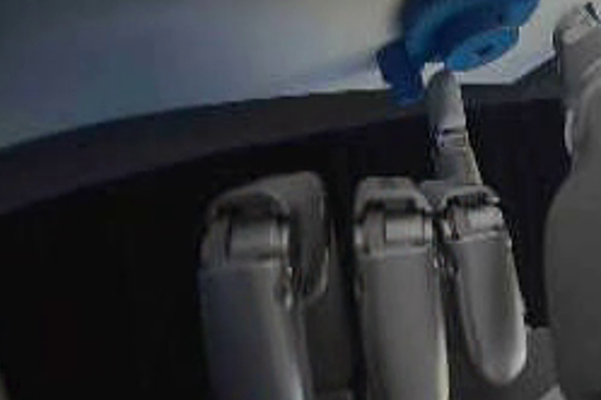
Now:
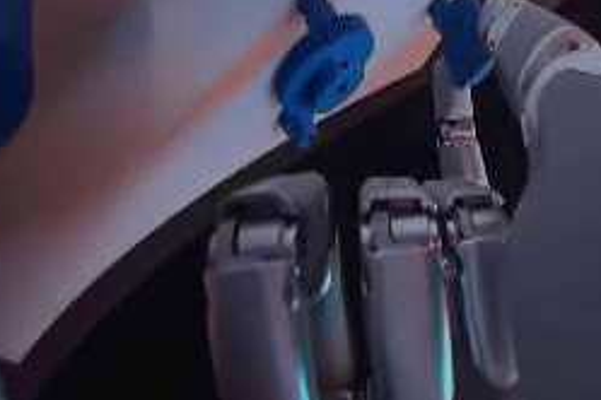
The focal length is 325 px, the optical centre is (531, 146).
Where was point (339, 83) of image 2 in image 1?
[485, 40]
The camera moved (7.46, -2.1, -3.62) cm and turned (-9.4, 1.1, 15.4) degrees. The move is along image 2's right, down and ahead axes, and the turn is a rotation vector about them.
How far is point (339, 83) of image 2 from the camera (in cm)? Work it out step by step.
Match in image 1: (485, 40)
Lens distortion: too large to triangulate
Depth by eye ≈ 16.0 cm
